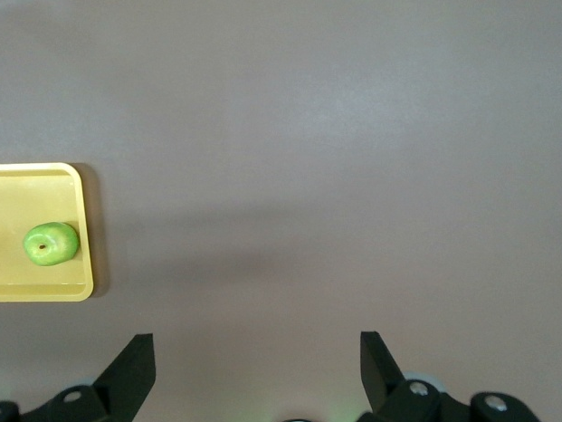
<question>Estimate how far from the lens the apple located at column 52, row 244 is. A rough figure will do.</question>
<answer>It's roughly 62 cm from the lens.</answer>
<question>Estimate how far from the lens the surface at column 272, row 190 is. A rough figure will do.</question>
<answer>It's roughly 64 cm from the lens.</answer>
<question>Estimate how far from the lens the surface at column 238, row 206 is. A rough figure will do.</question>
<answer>It's roughly 65 cm from the lens.</answer>
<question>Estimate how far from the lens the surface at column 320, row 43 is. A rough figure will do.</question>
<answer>It's roughly 60 cm from the lens.</answer>
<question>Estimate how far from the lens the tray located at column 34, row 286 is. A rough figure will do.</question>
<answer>It's roughly 70 cm from the lens.</answer>
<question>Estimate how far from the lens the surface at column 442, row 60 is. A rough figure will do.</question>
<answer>It's roughly 59 cm from the lens.</answer>
